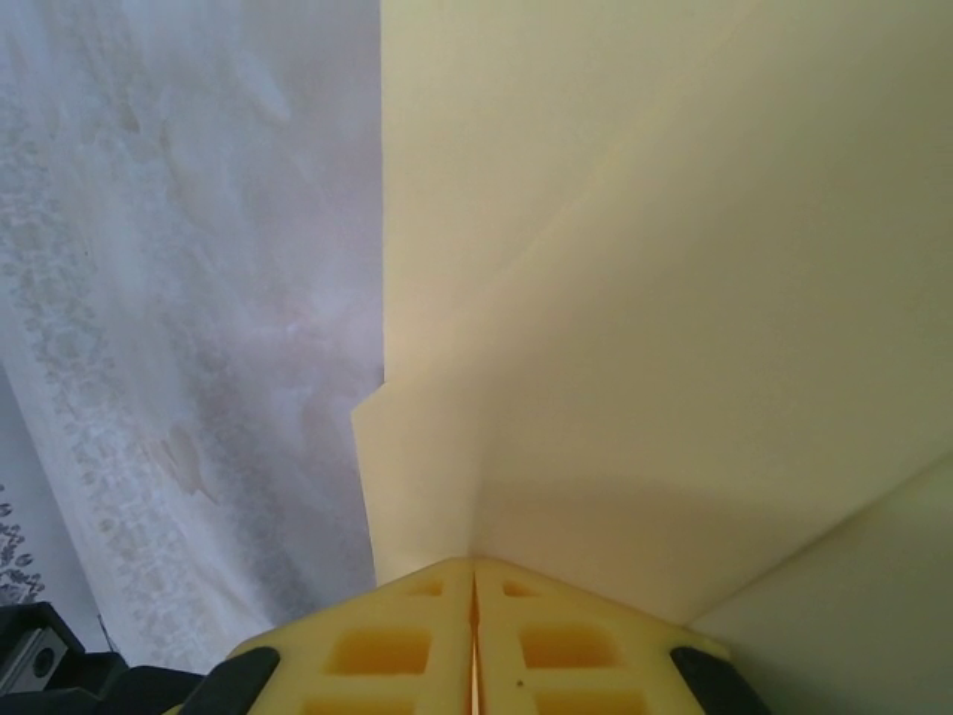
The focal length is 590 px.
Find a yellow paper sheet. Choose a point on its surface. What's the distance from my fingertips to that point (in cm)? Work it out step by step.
Where the fingertips would meet: pixel (480, 585), depth ≈ 9.3 cm
Yellow paper sheet: pixel (706, 365), depth ≈ 5.4 cm
Forward = object depth − fingertip depth = 5.4 − 9.3 = -3.9 cm
Right of the fingertips ≈ 2.1 cm
Down from the fingertips ≈ -3.5 cm
Distance = √(forward² + right² + down²) = √((-3.9)² + 2.1² + (-3.5)²) = 5.6 cm
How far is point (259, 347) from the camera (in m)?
0.123
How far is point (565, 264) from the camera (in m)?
0.062
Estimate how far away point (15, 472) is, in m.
0.555
